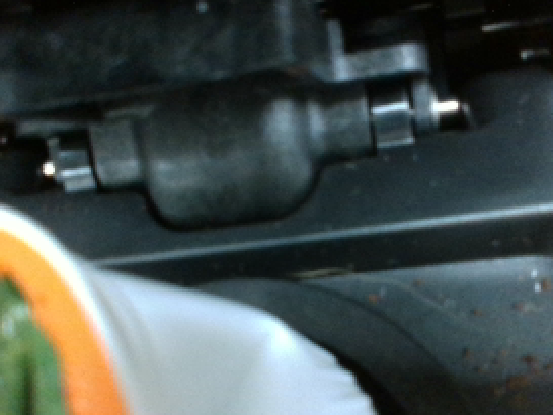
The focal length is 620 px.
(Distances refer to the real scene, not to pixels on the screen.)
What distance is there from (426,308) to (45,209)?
5.2cm

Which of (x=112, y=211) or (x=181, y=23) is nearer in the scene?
(x=181, y=23)

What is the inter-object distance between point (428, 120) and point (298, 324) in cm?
3.0

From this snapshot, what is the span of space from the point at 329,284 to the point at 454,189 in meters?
0.020

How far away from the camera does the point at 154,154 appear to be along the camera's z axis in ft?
0.256

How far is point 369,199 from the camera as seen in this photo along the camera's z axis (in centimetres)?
7.4

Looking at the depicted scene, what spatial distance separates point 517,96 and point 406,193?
0.060 feet

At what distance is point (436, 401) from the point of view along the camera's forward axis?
62 millimetres

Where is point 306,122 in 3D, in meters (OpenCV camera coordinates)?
(0.004, -0.010, 0.076)

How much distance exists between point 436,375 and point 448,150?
2.7cm

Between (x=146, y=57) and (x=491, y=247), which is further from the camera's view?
(x=491, y=247)

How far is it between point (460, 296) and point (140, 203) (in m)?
0.042

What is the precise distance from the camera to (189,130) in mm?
75

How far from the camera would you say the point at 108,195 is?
0.084m

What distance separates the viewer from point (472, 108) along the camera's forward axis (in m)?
0.077

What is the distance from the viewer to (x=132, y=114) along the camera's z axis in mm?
77

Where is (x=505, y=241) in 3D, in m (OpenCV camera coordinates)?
(0.027, 0.004, 0.073)

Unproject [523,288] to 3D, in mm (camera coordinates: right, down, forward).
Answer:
(29, 10, 73)

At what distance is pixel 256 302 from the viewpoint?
7.2 centimetres

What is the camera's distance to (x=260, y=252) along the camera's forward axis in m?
0.076
